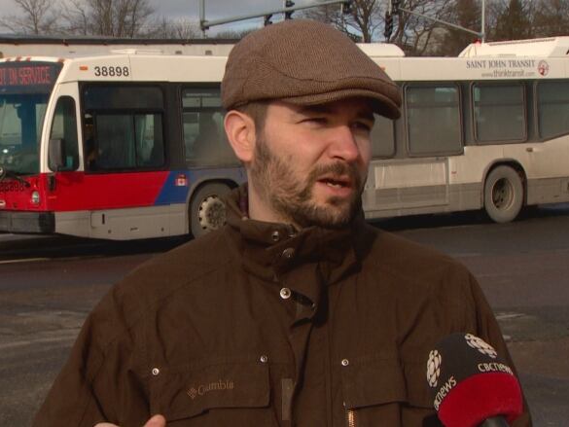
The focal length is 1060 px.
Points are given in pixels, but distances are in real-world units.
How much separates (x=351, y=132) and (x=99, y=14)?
5931 cm

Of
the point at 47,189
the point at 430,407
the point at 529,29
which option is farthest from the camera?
the point at 529,29

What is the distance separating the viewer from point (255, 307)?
208 centimetres

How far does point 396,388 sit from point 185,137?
14373mm

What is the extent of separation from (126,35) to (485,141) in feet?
144

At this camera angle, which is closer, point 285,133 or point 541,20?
point 285,133

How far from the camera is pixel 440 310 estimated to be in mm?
2123

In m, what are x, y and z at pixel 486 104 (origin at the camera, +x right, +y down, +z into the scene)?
(3.63, -1.96, 18.98)

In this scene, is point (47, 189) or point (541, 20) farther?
point (541, 20)

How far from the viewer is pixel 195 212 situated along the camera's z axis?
52.6ft

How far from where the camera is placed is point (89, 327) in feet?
6.89

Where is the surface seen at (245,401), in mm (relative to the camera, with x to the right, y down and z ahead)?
(-72, 350, 1983)

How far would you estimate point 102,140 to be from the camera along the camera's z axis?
15492mm

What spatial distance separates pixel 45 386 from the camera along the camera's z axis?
7184mm

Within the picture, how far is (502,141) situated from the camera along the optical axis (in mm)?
19094

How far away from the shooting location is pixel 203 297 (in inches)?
82.1

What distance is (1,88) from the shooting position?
15779mm

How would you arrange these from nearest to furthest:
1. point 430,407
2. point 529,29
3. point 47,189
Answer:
point 430,407 → point 47,189 → point 529,29

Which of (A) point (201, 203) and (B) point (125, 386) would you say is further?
(A) point (201, 203)

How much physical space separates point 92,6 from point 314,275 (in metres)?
59.9

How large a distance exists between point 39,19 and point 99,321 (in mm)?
59004

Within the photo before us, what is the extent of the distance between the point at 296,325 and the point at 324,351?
3.0 inches

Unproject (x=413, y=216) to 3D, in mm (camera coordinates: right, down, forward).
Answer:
(2547, 57, 20855)
